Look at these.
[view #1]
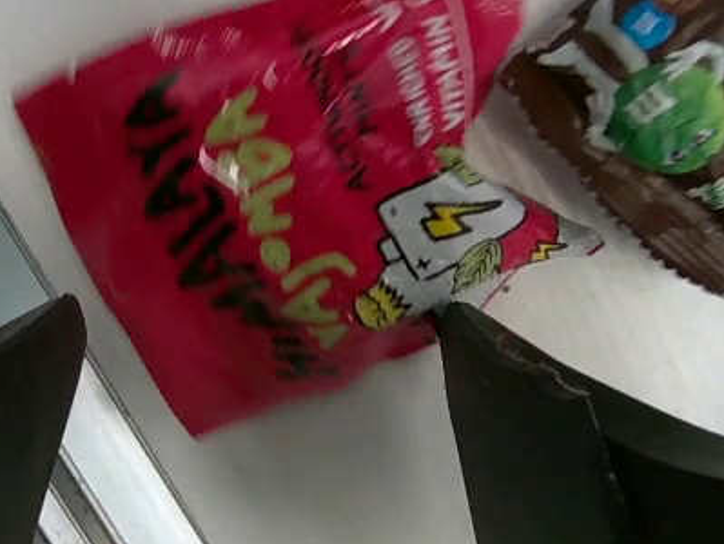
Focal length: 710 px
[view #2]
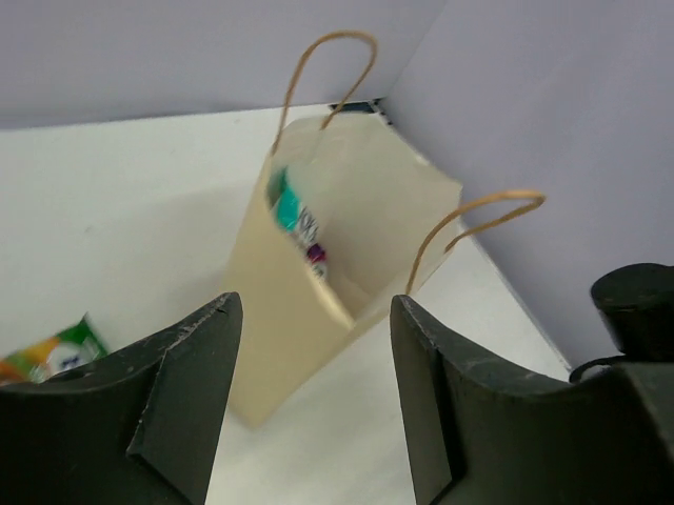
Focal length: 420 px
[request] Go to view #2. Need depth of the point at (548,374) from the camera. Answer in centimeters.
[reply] Approximately 67.1 cm.
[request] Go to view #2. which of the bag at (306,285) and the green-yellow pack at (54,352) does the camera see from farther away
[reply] I think the green-yellow pack.
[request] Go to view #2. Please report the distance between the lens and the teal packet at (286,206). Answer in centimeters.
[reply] 38.6 cm or so.
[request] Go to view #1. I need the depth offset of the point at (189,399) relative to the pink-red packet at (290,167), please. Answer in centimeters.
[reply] Roughly 2.3 cm farther from the camera.
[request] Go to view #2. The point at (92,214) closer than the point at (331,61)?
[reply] Yes.
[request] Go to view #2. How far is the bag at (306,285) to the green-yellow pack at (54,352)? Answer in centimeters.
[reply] I get 29.2 cm.
